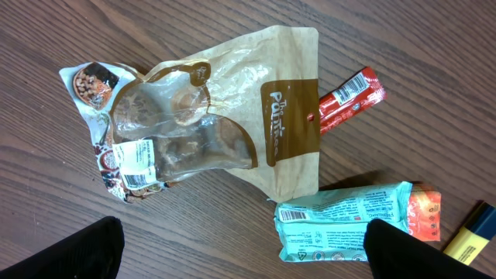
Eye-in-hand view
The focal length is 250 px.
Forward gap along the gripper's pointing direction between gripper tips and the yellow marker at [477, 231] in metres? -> About 0.128 m, forward only.
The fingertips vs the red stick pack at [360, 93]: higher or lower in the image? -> In the image, the fingertips appear lower than the red stick pack at [360, 93].
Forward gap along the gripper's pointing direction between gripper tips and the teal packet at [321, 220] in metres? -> About 0.115 m, forward only.
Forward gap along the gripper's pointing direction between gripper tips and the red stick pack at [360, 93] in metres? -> About 0.157 m, forward only.
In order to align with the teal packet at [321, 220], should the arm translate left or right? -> Going by the photo, right.
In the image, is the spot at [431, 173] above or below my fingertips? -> In the image, the spot at [431, 173] is above the fingertips.
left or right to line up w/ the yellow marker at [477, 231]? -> Right.
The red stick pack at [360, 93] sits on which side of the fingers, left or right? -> Right for the red stick pack at [360, 93].
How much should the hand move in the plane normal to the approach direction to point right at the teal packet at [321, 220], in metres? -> The gripper should go 0.072 m to the right and 0.101 m down.
